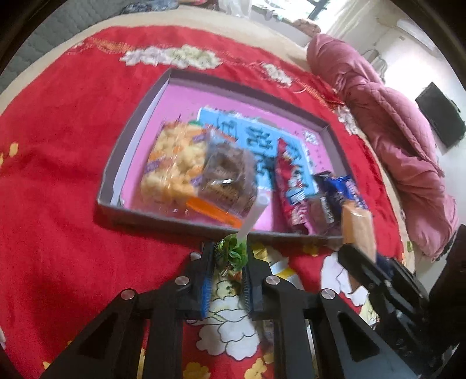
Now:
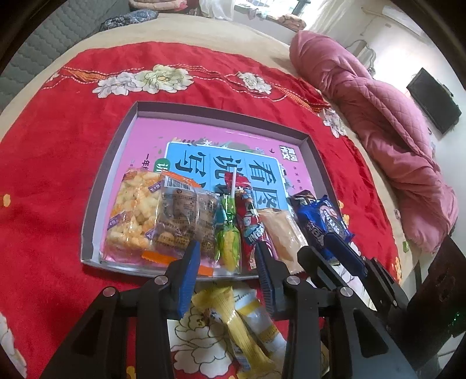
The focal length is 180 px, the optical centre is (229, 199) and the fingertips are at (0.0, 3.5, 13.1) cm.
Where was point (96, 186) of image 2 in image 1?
[124, 135]
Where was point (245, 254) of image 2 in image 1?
[285, 212]
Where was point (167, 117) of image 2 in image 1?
[197, 87]
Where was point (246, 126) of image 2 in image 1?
[274, 107]
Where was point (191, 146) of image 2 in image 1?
[223, 115]
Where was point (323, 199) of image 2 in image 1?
[347, 177]
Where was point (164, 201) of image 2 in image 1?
[211, 150]
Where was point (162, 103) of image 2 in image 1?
[195, 73]
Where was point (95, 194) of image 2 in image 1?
[122, 142]
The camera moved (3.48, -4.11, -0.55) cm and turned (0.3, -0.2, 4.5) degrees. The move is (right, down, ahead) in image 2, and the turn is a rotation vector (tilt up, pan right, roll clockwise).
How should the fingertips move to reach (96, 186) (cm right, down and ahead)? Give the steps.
Same point in image 1: (124, 135)
Lens distortion: too large to triangulate
Depth by eye ≈ 14.0 cm
Right of the camera ≈ -13.0 cm
Down from the camera ≈ -1.3 cm
Offset = (right, down, depth) − fingertips = (-13.0, -1.3, 14.0) − (0.0, 3.5, 13.1) = (-13.0, -4.8, 0.9) cm
Between the fingers? no
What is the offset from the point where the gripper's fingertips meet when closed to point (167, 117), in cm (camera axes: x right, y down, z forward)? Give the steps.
Same point in image 1: (197, 87)
Lens distortion: too large to triangulate
Depth by eye ≈ 23.8 cm
Right of the camera ≈ -9.4 cm
Down from the camera ≈ -12.3 cm
Offset = (right, down, depth) − fingertips = (-9.4, -12.3, 23.8) − (0.0, 3.5, 13.1) = (-9.4, -15.8, 10.7) cm
Between the fingers? no
